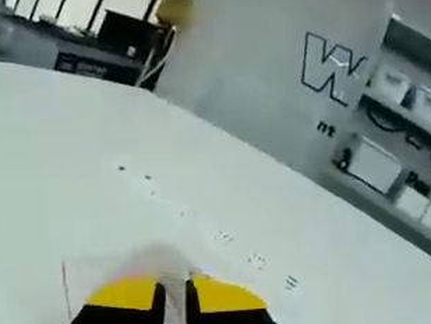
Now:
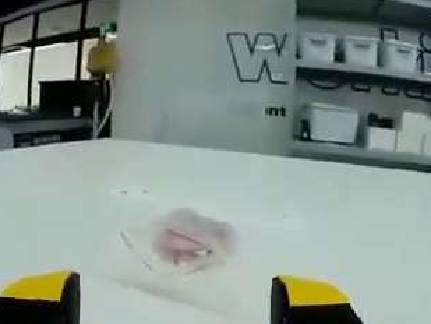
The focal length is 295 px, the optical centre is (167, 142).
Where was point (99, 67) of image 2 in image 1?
[168, 17]
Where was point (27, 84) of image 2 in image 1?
[93, 8]
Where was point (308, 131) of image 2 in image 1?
[348, 162]
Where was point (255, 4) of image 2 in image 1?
[345, 16]
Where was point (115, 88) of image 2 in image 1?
[176, 43]
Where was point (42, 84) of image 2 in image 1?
[108, 13]
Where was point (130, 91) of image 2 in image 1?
[191, 51]
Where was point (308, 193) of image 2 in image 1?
[330, 250]
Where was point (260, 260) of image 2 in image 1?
out of view
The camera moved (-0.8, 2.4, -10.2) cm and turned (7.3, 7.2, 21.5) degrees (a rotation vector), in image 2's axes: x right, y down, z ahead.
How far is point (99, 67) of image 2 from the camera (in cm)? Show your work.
In image 1: (168, 17)
Lens distortion: too large to triangulate
Depth by eye ≈ 261.0 cm
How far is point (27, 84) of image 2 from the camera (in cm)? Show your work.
In image 1: (93, 8)
Lens distortion: too large to triangulate
Depth by eye ≈ 420.1 cm
